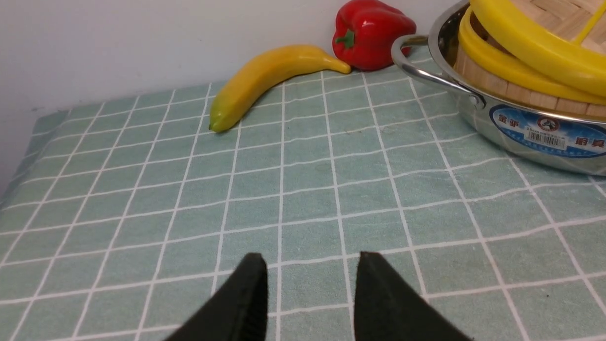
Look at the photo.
Compute the depth of the surface at column 239, row 285 in camera coordinates. Give it in inches. Roughly is fine. Spell it out.

Four inches.

closer one? the surface at column 316, row 228 / the surface at column 196, row 188

The surface at column 316, row 228.

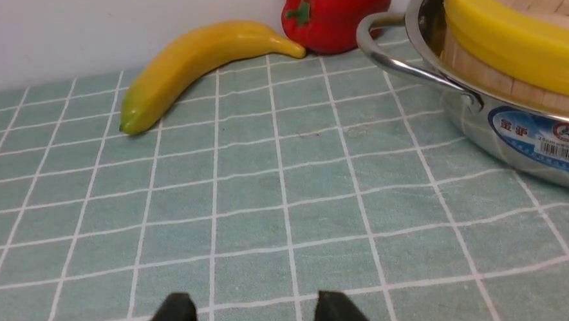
Compute the depth of the surface at column 164, row 234 in camera coordinates. Give it in inches. Roughly is fine. Spell it out.

Fourteen inches.

closer one? the surface at column 449, row 57 / the surface at column 222, row 102

The surface at column 449, row 57.

